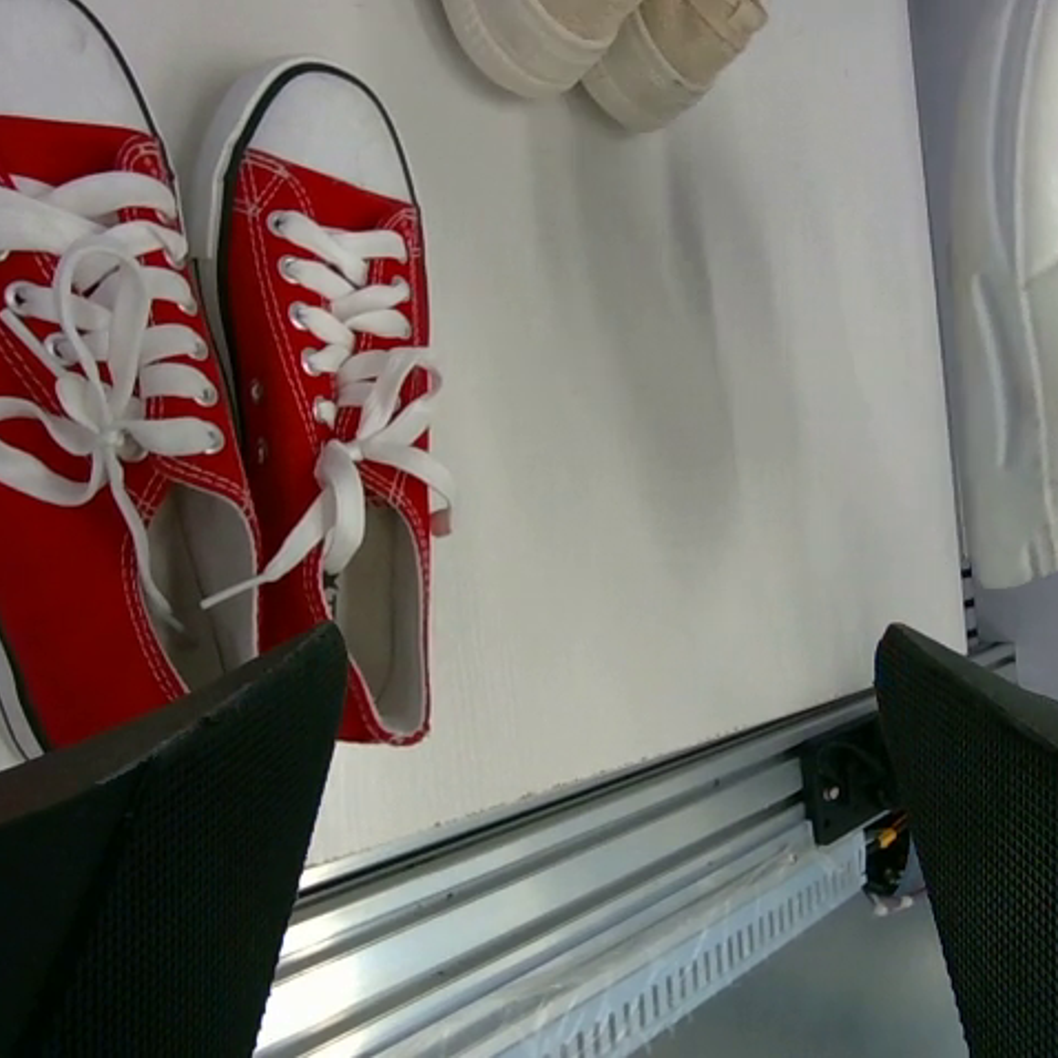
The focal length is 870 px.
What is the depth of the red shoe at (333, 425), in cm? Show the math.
Actual size ~ 23.2 cm
Opposite edges: (285, 63), (375, 741)
Apparent size = sqrt((375 - 285)**2 + (741 - 63)**2) = 684 px
Depth = focal length * actual size / apparent size = 870 * 23.2 / 684 = 29.5 cm
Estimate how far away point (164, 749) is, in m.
0.090
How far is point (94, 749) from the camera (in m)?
0.091
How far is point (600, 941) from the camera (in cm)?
43.4
